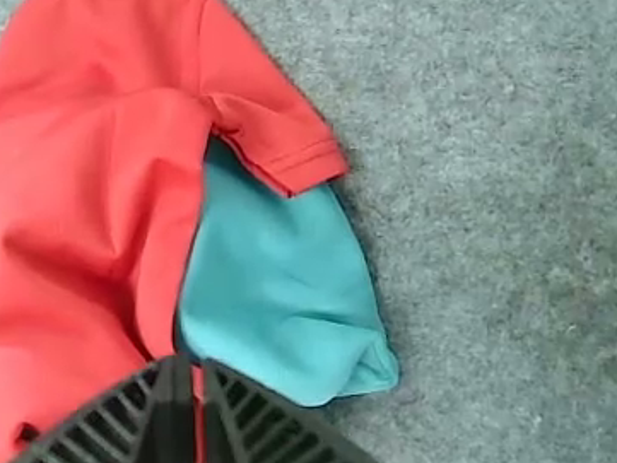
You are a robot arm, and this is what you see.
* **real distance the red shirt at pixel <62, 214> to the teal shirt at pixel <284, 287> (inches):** 3.5
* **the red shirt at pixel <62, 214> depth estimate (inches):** 10.2
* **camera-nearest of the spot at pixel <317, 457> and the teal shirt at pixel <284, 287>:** spot at pixel <317, 457>
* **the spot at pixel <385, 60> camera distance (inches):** 13.9
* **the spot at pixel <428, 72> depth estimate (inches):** 13.8
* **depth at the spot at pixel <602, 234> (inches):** 12.7
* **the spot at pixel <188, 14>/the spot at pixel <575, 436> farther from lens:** spot at pixel <188, 14>
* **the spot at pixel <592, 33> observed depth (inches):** 13.6
